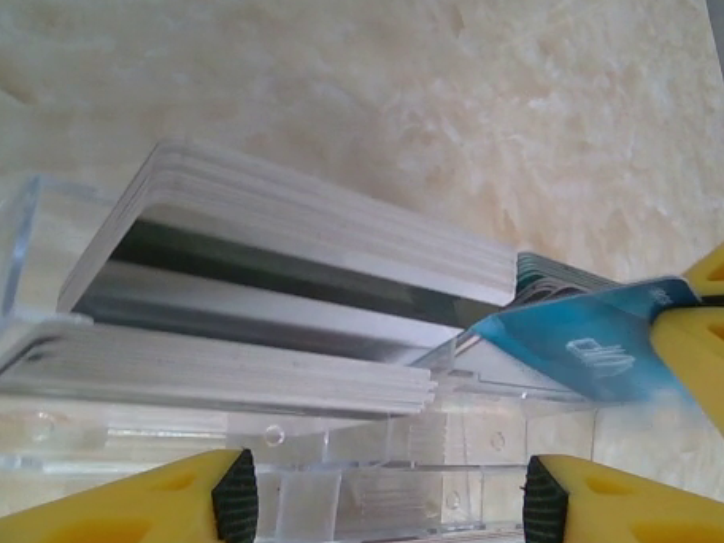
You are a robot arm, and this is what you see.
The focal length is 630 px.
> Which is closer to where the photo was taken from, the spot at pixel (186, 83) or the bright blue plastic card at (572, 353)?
bright blue plastic card at (572, 353)
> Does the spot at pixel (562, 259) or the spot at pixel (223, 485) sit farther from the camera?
spot at pixel (562, 259)
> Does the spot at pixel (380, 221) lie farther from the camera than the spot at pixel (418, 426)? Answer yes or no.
No
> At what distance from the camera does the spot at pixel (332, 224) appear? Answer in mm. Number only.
112
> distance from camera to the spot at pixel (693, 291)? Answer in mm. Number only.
132
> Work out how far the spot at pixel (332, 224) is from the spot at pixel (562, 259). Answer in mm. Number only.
277
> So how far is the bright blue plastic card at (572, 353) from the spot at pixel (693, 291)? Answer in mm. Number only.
41
